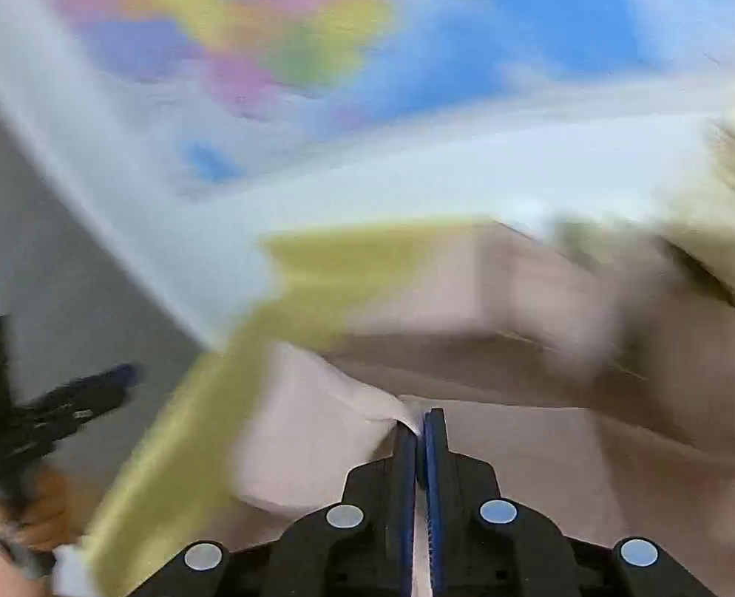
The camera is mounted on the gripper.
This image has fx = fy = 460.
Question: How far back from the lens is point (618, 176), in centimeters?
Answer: 26.8 centimetres.

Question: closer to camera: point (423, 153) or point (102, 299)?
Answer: Point (423, 153).

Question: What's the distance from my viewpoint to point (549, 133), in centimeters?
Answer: 28.1 centimetres.

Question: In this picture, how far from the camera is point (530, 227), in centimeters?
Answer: 35.3 centimetres.

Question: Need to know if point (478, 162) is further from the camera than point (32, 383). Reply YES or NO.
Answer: NO.

